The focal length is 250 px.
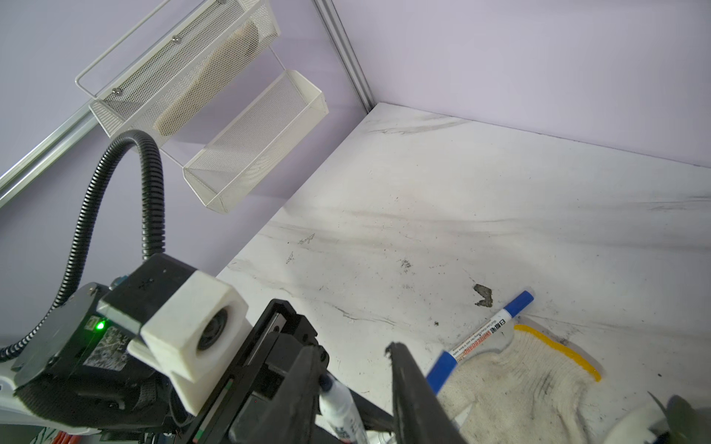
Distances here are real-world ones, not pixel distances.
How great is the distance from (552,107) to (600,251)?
0.688 feet

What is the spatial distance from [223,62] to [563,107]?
54.2 centimetres

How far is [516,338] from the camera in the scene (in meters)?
0.29

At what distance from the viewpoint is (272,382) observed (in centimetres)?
15.2

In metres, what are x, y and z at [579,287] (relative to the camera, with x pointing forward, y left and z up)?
(0.292, -0.267, -0.079)

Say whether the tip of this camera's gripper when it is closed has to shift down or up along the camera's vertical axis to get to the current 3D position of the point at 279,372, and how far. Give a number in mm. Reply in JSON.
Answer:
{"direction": "down", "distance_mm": 36}

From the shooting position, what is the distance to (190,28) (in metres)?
0.48

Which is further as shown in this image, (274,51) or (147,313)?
(274,51)

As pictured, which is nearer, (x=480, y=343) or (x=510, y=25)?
(x=480, y=343)

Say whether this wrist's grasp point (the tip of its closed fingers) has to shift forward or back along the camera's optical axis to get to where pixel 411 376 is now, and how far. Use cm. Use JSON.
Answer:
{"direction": "back", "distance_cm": 2.1}

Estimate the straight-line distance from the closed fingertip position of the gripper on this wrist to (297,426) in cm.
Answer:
3.2

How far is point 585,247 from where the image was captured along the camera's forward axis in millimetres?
309

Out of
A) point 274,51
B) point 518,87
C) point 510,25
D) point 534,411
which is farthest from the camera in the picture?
point 274,51

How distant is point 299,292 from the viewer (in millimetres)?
500

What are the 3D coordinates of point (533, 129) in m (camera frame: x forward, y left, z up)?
(0.426, -0.312, 0.137)

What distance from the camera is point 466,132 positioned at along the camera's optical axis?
0.51 m

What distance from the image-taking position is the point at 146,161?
141mm

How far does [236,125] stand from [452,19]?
475mm

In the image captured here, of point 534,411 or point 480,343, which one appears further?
point 480,343

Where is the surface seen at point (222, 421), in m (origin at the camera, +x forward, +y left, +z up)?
(0.133, 0.069, -0.104)

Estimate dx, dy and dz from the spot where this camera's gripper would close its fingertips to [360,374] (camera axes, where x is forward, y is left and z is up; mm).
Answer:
(266, -14, -166)

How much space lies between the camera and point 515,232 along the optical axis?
35.9cm

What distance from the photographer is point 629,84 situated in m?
0.29

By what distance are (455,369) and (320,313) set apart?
235 mm

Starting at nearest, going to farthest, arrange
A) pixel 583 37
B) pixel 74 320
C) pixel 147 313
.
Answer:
pixel 147 313
pixel 74 320
pixel 583 37

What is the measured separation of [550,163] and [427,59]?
0.949 feet

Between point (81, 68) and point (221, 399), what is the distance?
596mm
